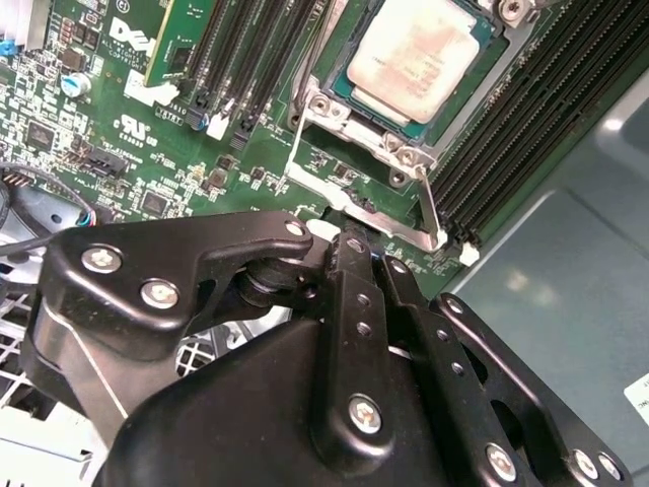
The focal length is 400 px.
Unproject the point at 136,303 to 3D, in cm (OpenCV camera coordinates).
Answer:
(-3.0, 1.0, 6.5)

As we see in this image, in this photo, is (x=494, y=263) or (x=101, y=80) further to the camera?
(x=494, y=263)

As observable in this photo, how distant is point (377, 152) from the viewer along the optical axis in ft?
0.60

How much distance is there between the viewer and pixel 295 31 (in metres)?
0.16

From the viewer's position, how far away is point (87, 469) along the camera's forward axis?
19.2 cm

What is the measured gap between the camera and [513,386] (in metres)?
0.10

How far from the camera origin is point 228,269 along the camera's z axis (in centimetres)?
9.6

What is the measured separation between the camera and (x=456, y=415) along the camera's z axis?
7.1 centimetres

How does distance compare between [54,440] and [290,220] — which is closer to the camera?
[290,220]

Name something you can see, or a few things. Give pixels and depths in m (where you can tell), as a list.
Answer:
- flat silver bar [354, 210]
- silver cpu cover [335, 114]: 0.176 m

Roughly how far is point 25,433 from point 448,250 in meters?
0.21

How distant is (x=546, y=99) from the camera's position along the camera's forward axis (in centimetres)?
17.6

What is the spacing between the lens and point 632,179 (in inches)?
6.14

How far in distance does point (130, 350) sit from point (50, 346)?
1.6 cm

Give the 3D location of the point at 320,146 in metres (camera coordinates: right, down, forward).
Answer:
(-0.001, -0.045, 0.190)

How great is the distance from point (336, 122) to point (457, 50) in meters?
0.06

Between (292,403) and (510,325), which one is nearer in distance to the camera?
(292,403)

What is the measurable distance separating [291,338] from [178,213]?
151 millimetres
